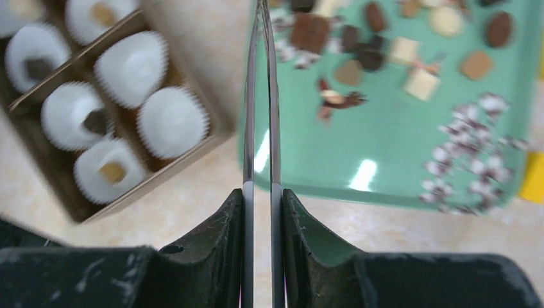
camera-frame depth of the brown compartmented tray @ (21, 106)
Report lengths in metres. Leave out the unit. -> 0.312
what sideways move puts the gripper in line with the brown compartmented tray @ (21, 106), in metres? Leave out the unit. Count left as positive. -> 0.281
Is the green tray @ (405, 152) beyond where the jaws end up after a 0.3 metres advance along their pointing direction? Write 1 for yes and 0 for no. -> 0
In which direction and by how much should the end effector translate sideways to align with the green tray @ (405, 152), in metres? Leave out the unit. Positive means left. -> -0.156
